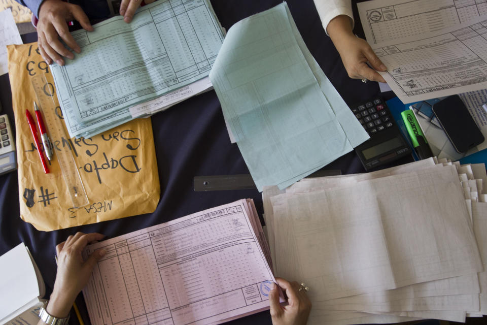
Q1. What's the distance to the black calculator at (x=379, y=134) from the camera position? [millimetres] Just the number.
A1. 747

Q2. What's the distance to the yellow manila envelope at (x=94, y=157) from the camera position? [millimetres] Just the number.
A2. 783

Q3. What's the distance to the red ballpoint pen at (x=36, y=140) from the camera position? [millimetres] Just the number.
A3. 789

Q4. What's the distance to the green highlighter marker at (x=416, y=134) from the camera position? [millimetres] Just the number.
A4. 736

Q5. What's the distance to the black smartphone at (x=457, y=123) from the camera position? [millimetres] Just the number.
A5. 729

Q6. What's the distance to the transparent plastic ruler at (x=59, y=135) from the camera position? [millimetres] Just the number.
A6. 797

